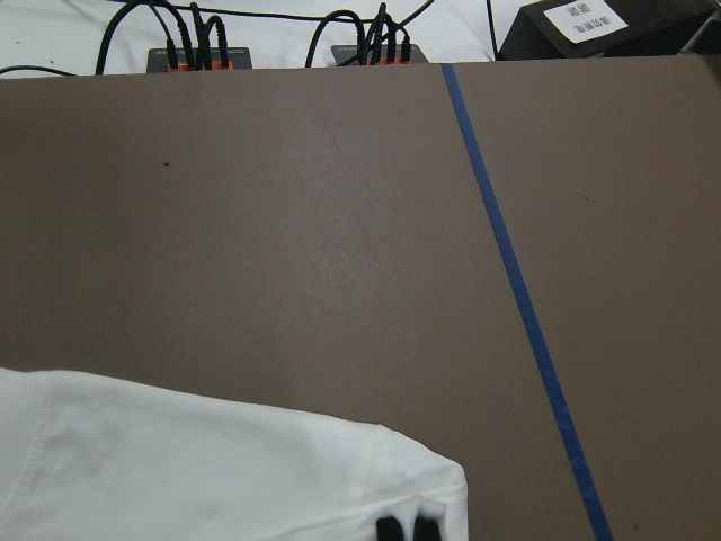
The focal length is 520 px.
- estimated depth of the point at (x=89, y=107): 13.7 inches
- the point at (x=172, y=67) distance from lens: 18.5 inches
- closer: the point at (x=314, y=371) or the point at (x=371, y=176): the point at (x=314, y=371)
- distance from camera to the point at (x=322, y=295): 12.4 inches
